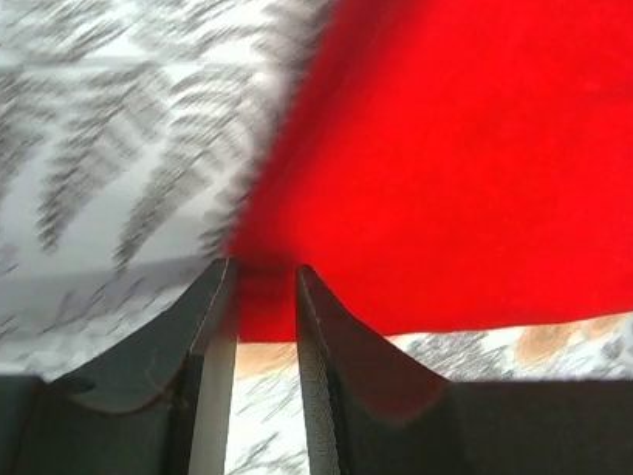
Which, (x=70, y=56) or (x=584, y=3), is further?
(x=584, y=3)

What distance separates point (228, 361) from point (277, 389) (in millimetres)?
74

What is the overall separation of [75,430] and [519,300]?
0.739 ft

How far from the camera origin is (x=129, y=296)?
0.14 meters

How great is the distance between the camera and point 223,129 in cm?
13.2

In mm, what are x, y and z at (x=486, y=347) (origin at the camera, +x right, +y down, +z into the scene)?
(67, 44, 251)

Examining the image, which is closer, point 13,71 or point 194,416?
point 194,416

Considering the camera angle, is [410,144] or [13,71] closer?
[13,71]

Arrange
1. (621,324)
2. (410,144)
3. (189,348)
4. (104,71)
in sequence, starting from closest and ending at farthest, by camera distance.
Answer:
(189,348)
(104,71)
(410,144)
(621,324)

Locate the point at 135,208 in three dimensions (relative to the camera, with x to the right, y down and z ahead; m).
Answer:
(-0.040, -0.006, 0.131)

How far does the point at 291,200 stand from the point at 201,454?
8.4 centimetres

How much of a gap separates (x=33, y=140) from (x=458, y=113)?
4.26 inches

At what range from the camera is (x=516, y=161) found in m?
0.19

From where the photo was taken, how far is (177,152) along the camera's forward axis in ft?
0.42

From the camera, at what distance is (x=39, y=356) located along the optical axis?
0.458 feet

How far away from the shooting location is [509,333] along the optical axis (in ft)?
0.83

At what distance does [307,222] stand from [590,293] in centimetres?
16.3

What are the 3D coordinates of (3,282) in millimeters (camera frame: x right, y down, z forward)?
(-66, 10, 124)

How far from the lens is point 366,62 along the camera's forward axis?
140 millimetres

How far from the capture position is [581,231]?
23.3cm

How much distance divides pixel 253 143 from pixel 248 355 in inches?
2.74

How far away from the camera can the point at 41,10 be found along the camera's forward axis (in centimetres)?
9.9

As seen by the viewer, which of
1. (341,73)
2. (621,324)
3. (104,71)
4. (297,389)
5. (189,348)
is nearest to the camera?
(189,348)
